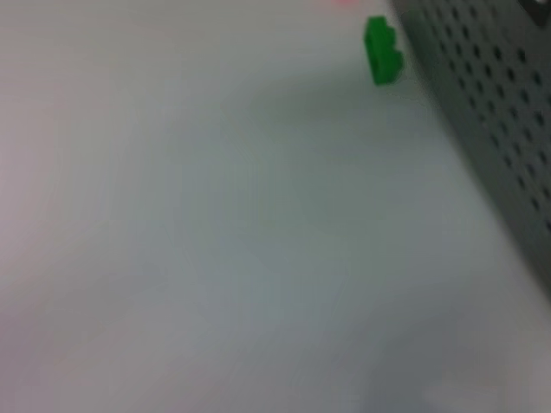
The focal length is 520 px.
Operator: How far is point (42, 99) from where the picture was taken?
Robot: About 11.1 inches.
Operator: Judging from the image, how far is point (25, 106) from point (42, 99)?
Robot: About 0.4 inches.
Operator: Which is further off, point (180, 65) or point (424, 203)?
Robot: Point (180, 65).
Operator: Which one's further back, point (221, 300) or point (219, 27)?
Robot: Point (219, 27).
Operator: Is point (377, 377) farther from the camera than point (25, 106), or is it the other way around?
Robot: Point (25, 106).
